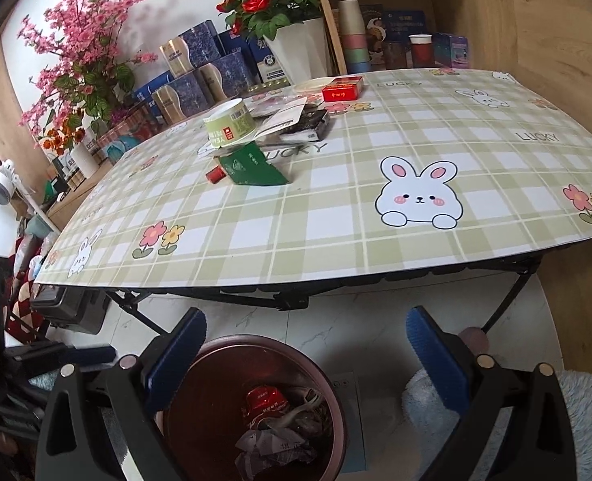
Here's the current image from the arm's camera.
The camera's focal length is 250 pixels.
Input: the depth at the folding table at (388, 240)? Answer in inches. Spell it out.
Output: six inches
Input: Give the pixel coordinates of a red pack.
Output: (342, 89)
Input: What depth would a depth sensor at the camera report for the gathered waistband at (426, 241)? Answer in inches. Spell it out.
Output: gathered waistband not visible
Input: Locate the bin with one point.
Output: (208, 357)
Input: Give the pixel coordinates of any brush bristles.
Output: not found
